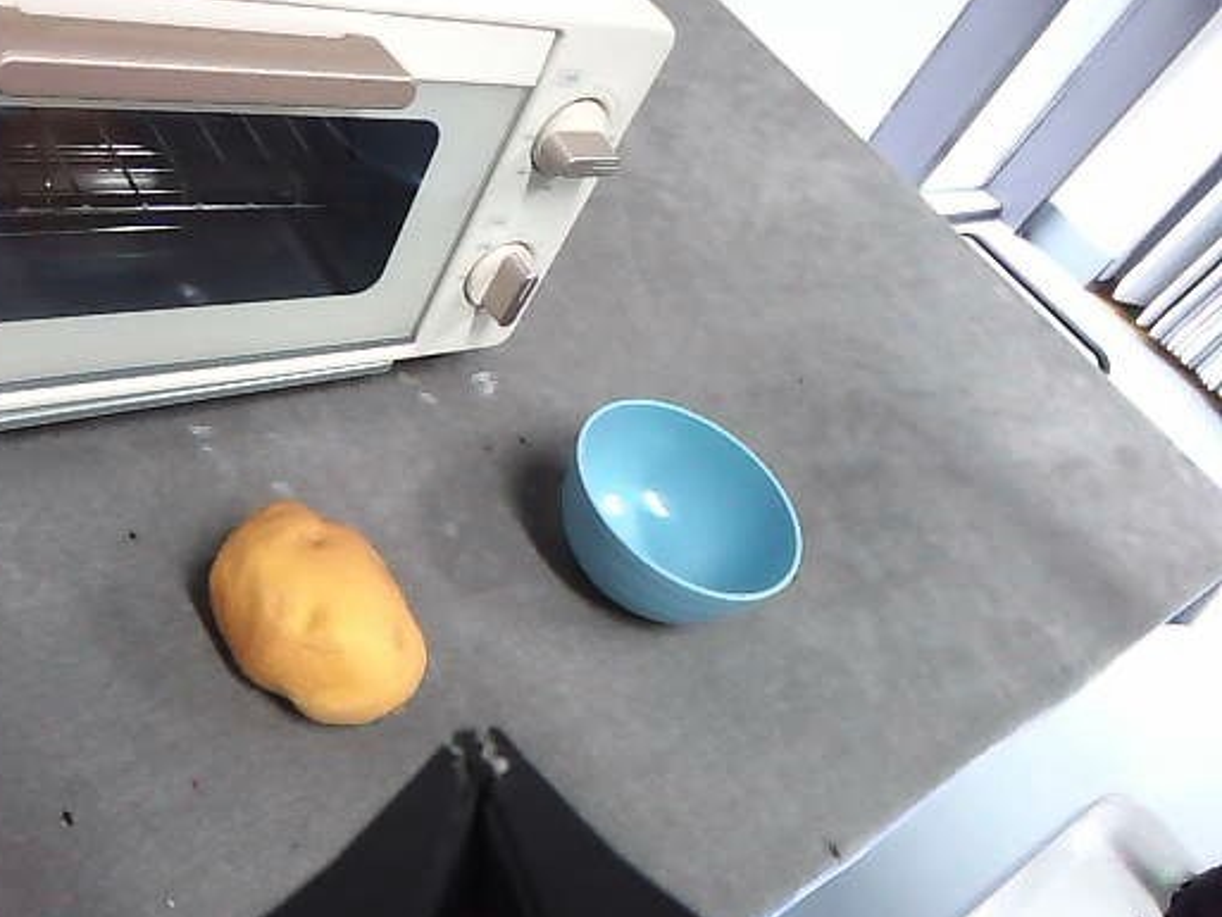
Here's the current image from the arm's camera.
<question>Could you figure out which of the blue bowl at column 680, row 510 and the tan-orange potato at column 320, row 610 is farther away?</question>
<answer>the blue bowl</answer>
